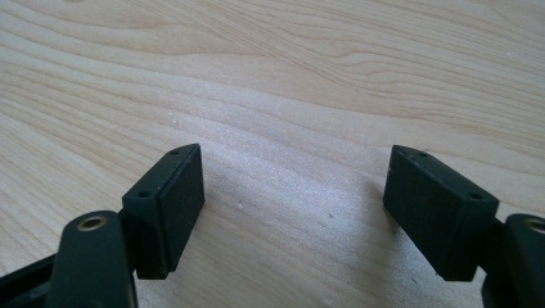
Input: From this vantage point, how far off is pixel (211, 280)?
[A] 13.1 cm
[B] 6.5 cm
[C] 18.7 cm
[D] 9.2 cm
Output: D
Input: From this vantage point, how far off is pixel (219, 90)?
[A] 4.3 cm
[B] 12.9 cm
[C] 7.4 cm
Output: B
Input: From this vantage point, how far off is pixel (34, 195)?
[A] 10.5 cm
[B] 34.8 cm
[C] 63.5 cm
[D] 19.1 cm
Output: A
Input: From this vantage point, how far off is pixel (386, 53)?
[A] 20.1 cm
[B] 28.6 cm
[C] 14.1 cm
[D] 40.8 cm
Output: C
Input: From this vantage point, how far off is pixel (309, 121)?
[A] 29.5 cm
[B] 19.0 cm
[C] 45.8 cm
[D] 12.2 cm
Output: D
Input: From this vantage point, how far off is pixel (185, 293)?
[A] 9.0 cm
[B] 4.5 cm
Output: A
